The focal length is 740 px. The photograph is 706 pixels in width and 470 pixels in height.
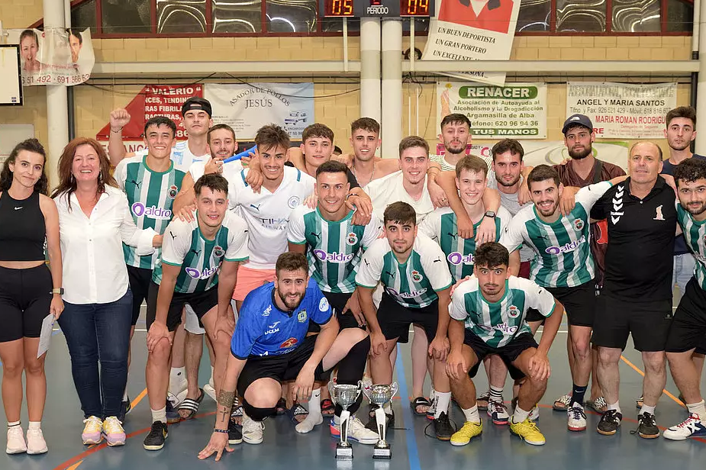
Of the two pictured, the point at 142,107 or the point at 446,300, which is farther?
the point at 142,107

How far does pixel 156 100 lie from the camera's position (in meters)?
16.8

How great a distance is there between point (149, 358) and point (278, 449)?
113 cm

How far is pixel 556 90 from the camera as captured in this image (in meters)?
16.6

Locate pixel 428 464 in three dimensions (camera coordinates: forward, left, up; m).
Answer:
(4.98, -0.51, -1.55)

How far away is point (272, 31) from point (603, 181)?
40.7 feet

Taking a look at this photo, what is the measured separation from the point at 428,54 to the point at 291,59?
10.1 ft

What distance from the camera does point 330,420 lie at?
19.4ft

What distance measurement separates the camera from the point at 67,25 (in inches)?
644

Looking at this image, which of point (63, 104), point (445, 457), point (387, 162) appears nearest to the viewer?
point (445, 457)

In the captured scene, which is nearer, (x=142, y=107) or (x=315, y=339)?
(x=315, y=339)

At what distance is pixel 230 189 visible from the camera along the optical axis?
19.4 feet

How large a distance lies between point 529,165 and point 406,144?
444 inches

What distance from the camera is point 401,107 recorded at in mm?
16194

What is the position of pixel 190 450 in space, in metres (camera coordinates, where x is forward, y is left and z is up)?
(5.24, 1.15, -1.53)

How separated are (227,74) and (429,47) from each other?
4579mm

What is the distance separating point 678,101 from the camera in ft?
53.9

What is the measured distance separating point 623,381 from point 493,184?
234 cm

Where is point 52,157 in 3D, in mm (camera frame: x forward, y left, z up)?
(16417, 6660, 1717)

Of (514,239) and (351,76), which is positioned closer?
(514,239)

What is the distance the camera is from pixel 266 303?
5195 mm

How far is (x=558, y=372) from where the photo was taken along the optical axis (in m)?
7.22

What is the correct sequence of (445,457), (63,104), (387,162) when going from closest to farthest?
(445,457), (387,162), (63,104)
